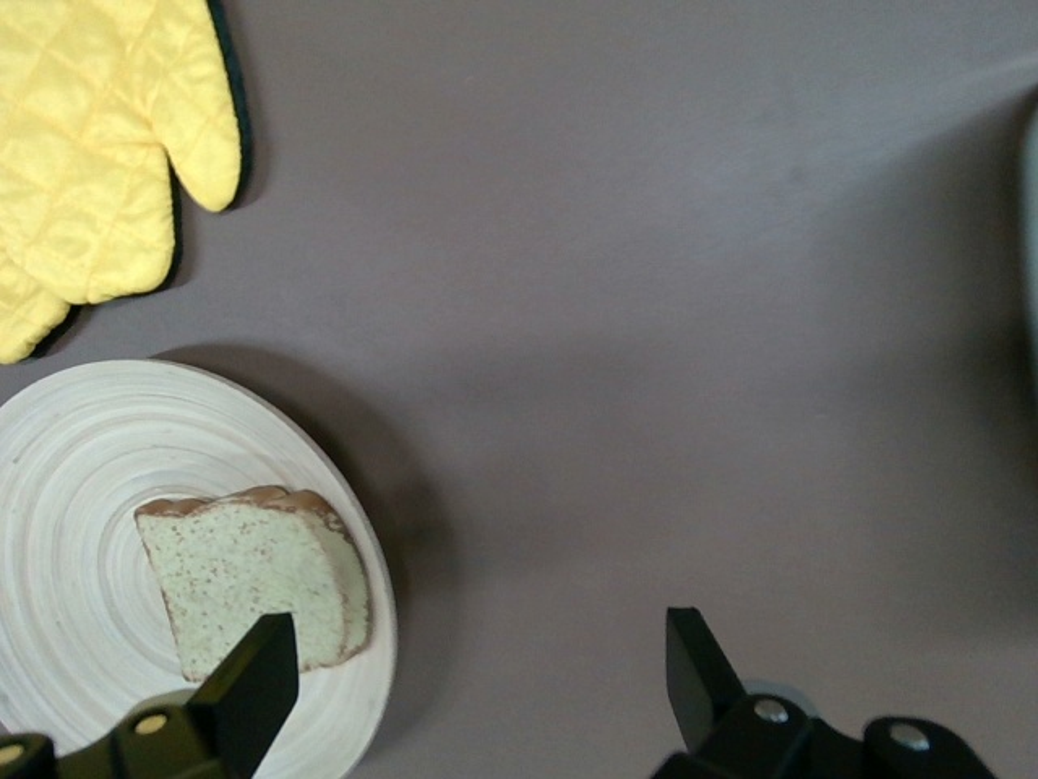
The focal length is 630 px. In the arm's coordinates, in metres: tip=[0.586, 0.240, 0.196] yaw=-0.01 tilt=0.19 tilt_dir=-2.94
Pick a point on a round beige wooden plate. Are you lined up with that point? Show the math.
Round beige wooden plate: pixel (102, 438)
Where the gripper would land: (565, 441)
Offset right in the picture ≈ -0.278 m
Offset up in the picture ≈ 0.000 m
Picture right, in the arm's axes = (cos(yaw), sin(yaw)) = (cos(-0.01), sin(-0.01)) = (1.000, -0.010)
Picture up, in the arm's axes = (-sin(yaw), cos(yaw)) = (0.010, 1.000)
Move = offset right * picture right + offset up * picture up = -0.278 * (1.000, -0.010) + 0.000 * (0.010, 1.000) = (-0.278, 0.003) m
Goal = tip + move = (0.586, 0.240) + (-0.278, 0.003) = (0.308, 0.243) m
Length of the move = sqrt((-0.278)^2 + 0.003^2) = 0.278 m
Lined up (within 0.02 m)? 0.278 >= 0.02, so no
